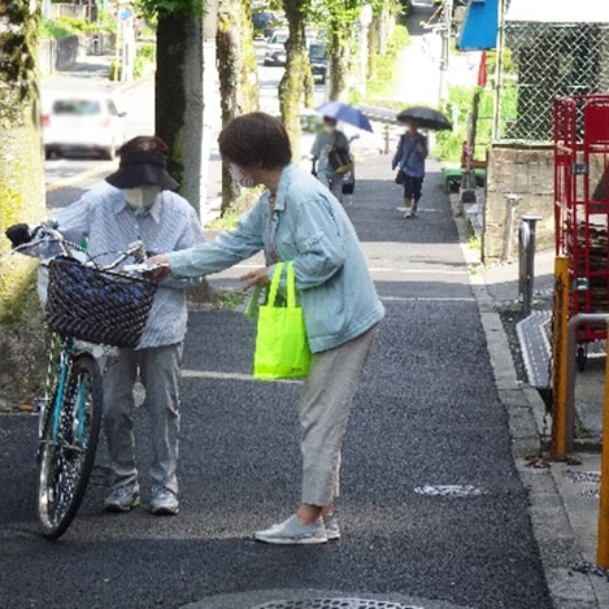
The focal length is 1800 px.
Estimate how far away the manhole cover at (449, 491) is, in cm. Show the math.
Opposite edges: (414, 490), (483, 490)
Real span ~ 33.2 cm
Span in pixels = 483 - 414 = 69 px
Depth = focal length * real span / span in pixels = 1800 * 33.2 / 69 = 866.1 cm
